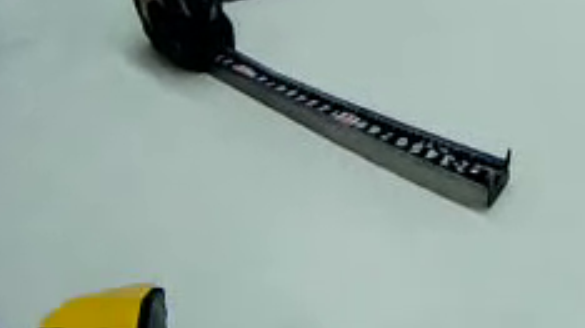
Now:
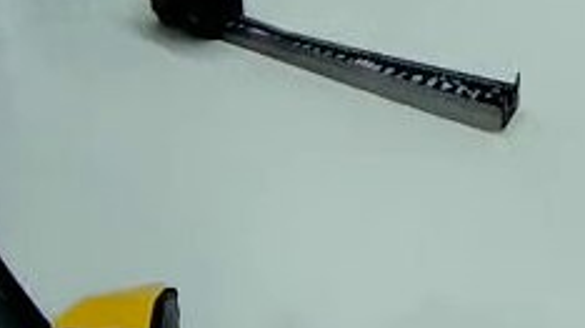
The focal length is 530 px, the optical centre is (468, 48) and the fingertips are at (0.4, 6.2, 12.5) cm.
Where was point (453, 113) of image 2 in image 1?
[437, 186]
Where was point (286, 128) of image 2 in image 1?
[261, 185]
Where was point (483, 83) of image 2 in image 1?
[471, 155]
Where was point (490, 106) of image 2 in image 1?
[476, 182]
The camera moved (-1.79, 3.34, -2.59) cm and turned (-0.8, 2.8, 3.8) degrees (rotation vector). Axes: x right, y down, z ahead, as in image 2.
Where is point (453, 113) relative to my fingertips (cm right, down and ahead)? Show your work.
In image 1: (437, 186)
Lens distortion: small
With the camera's turn undone = (437, 186) rotated by (0.8, -2.8, -3.8) degrees = (420, 181)
Shift in y = 181 - 113 = 68 px
Pixels from centre = 181 - 48 = 133 px
Depth = (focal length * move down - pixels from centre * move ahead) / shift = (530 * 3.34 - 133 * (-2.59)) / 68 = (1770.2 - (-344.47)) / 68 = 2114.67 / 68 = 31.1 cm
Right of the camera = (x - centre x) * depth / focal length = (453 - 468) * 31.1 / 530 = -0.9 cm
Down from the camera = (y - centre y) * depth / focal length = (113 - 48) * 31.1 / 530 = 3.8 cm
From the fingertips = (right, down, depth) - fingertips = (-0.9, 3.8, 31.1) - (0.4, 6.2, 12.5) = (-1.3, -2.4, 18.6) cm
Between the fingers? no
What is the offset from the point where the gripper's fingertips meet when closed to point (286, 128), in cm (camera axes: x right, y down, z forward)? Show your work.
In image 1: (261, 185)
Lens distortion: too large to triangulate
Estimated depth ~ 29.7 cm
Right of the camera ~ -10.7 cm
Down from the camera ~ 4.7 cm
From the fingertips = (right, down, depth) - fingertips = (-10.7, 4.7, 29.7) - (0.4, 6.2, 12.5) = (-11.1, -1.5, 17.2) cm
Between the fingers? no
